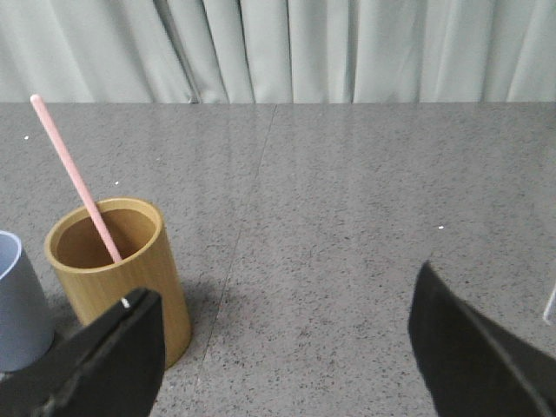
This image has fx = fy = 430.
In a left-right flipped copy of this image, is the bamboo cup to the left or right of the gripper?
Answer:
Right
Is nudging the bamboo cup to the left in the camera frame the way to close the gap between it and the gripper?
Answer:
No
